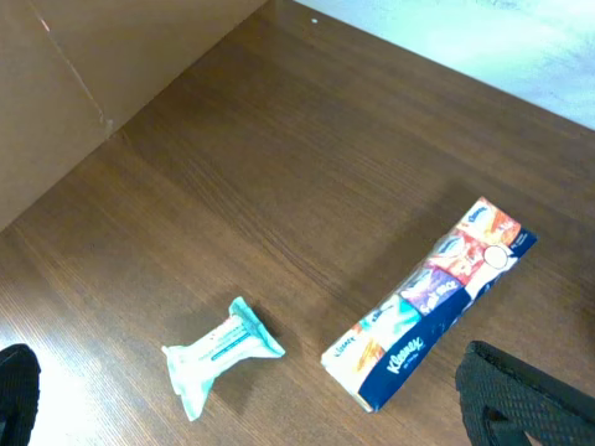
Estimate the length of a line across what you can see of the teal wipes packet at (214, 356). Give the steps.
Physical size ≈ 11.9 cm
Edges: (172, 388), (262, 322)
Size in pixels = √((262 − 172)² + (388 − 322)²) = 112 px
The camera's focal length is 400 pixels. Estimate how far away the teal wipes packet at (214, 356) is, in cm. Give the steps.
Depth = focal length × physical size / size in pixels = 400 × 11.9 / 112 = 42.5 cm
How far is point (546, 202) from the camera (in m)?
0.517
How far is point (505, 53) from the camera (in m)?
0.564
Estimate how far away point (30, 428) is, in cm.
8.4
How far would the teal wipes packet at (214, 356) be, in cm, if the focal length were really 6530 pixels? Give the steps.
Depth = focal length × physical size / size in pixels = 6530 × 11.9 / 112 = 693.8 cm
